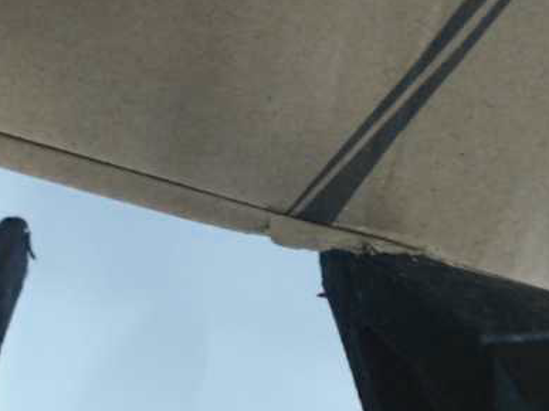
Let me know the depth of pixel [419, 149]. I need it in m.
0.205 m
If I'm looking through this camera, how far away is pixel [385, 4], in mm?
192 mm
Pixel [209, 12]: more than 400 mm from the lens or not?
no
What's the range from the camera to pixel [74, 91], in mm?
186 mm
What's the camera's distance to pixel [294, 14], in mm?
192 mm
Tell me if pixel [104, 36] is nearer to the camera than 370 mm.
yes
